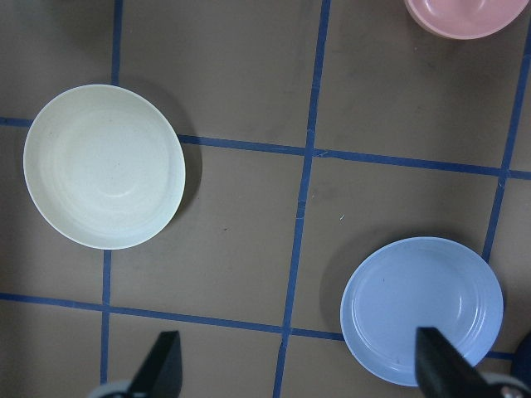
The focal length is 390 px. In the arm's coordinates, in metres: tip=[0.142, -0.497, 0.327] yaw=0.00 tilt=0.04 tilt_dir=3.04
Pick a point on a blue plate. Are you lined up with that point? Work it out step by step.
Blue plate: at (416, 282)
Where the gripper would land: (289, 216)
Gap right in the picture: about 0.161 m
Gap up in the picture: about -0.088 m
Picture right, in the arm's axes = (cos(yaw), sin(yaw)) = (cos(0.00), sin(0.00)) = (1.000, 0.000)
Picture up, in the arm's axes = (-sin(yaw), cos(yaw)) = (0.000, 1.000)
Move = gap right * picture right + gap up * picture up = 0.161 * (1.000, 0.000) + (-0.088) * (0.000, 1.000) = (0.161, -0.088) m
New position = tip + move = (0.142, -0.497) + (0.161, -0.088) = (0.303, -0.585) m
Length of the move = sqrt(0.161^2 + (-0.088)^2) = 0.183 m
Lined up (within 0.02 m)? 0.183 >= 0.02, so no
